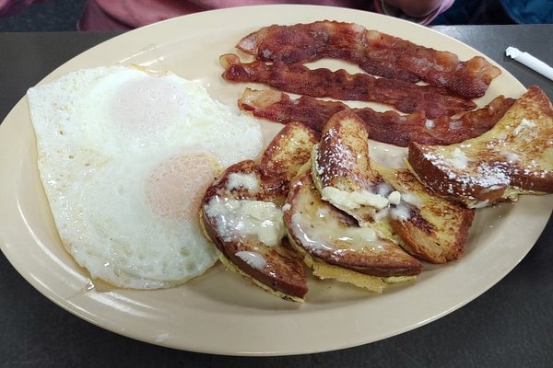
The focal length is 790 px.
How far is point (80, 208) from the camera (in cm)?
43.3
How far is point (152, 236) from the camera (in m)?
0.424
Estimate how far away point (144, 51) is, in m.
0.517
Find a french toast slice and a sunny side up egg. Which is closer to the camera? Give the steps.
French toast slice: at (259, 215), depth: about 40.6 cm
Sunny side up egg: at (135, 169), depth: about 44.9 cm
Comparison: 40.6 < 44.9
Closer: french toast slice
